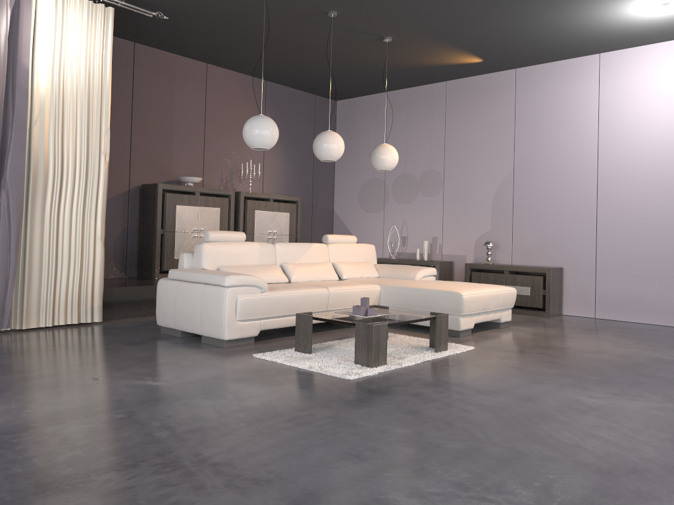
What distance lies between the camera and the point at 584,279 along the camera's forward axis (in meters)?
6.63

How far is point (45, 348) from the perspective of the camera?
4.03 m

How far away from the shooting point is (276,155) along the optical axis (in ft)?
27.3

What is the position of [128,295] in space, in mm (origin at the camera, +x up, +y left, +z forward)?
(-686, 1994, 5563)

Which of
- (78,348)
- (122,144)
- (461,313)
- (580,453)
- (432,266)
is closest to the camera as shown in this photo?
(580,453)

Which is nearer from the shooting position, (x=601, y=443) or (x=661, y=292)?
(x=601, y=443)

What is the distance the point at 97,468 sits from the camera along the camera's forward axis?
203 cm

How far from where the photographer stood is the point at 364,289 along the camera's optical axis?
210 inches

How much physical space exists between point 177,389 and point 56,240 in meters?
2.48

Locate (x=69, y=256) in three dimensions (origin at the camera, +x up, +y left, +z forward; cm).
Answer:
(-28, 229, 500)

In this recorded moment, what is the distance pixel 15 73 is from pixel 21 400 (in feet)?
9.32

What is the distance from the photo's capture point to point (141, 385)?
314 cm

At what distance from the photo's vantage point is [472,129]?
7656 millimetres

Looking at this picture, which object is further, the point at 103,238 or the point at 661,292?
the point at 661,292

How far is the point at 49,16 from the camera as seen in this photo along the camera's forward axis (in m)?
4.86

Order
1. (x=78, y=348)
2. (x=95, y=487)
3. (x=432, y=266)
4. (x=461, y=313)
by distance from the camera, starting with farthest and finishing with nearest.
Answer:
1. (x=432, y=266)
2. (x=461, y=313)
3. (x=78, y=348)
4. (x=95, y=487)

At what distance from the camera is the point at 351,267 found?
6043 mm

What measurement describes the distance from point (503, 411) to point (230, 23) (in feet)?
15.5

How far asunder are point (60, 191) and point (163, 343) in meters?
1.67

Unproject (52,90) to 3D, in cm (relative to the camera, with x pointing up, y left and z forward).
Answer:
(112, 238, 488)

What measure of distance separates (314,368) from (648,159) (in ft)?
15.2

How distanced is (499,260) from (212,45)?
4341 mm

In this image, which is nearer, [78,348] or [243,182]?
[78,348]
